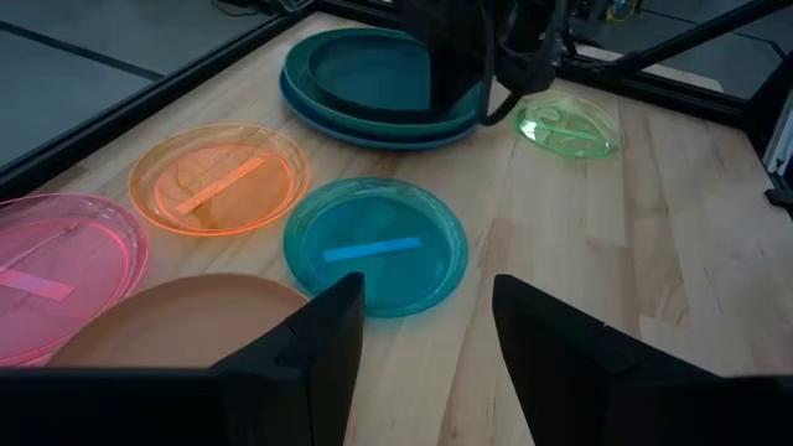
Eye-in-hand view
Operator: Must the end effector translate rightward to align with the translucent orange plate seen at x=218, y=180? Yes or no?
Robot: no
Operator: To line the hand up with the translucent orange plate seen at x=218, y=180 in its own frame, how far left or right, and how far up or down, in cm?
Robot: left by 18.5 cm, down by 3.4 cm
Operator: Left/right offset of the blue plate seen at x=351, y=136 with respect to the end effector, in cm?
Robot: left by 6.3 cm
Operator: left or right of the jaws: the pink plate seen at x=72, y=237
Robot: left
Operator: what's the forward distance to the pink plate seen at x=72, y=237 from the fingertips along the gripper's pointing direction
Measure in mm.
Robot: 199 mm
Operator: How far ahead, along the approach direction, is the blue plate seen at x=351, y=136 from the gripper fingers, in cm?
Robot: 34.2 cm
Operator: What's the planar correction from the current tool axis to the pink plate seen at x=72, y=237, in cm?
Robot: left by 27.3 cm, down by 6.1 cm
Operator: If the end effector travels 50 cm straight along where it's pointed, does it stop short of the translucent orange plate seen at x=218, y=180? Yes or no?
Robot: no
